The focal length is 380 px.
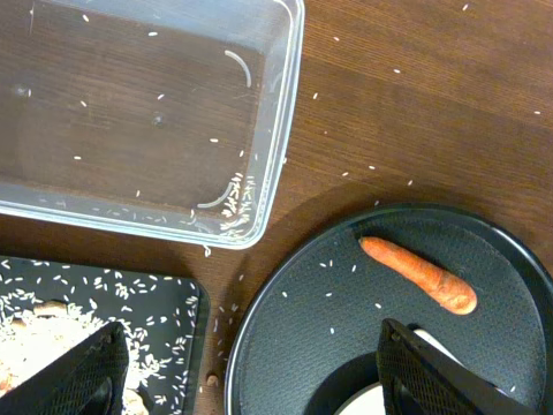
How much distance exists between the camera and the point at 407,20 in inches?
14.83

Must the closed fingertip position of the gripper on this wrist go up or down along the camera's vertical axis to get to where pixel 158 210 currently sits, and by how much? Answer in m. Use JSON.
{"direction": "up", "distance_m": 0.031}

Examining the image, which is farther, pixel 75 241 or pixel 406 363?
pixel 75 241

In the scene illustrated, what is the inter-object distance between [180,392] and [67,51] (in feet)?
1.075

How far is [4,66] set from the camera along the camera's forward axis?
0.309 m

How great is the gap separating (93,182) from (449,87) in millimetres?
360

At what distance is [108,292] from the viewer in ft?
1.084

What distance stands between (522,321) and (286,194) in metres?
0.292

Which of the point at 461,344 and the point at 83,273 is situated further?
the point at 461,344

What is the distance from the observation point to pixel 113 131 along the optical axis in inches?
12.92

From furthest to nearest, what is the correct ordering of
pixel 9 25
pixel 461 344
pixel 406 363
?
1. pixel 461 344
2. pixel 9 25
3. pixel 406 363

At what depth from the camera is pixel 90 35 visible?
1.052 ft

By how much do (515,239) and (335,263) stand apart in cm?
18.3

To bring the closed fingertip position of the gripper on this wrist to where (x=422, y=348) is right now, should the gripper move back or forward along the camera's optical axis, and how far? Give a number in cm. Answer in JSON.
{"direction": "back", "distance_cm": 1.8}

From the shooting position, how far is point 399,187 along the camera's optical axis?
38.3 cm

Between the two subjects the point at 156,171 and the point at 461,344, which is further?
the point at 461,344

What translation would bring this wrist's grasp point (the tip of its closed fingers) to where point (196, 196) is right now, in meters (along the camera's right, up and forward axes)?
(-0.068, 0.044, 0.248)

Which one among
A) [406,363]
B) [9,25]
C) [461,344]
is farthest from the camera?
[461,344]

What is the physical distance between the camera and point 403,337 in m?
0.083

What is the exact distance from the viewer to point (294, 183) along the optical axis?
0.362m

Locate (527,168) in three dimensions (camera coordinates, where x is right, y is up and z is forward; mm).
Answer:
(266, 41, 409)

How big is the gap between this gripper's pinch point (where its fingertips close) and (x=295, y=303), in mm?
276

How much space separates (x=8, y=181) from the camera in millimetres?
313

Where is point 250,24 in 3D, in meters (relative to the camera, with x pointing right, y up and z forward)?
(-0.023, 0.162, 0.330)

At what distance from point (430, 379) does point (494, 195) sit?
391mm

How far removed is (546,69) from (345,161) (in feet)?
0.800

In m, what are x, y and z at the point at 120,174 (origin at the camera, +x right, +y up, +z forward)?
(-0.141, 0.030, 0.331)
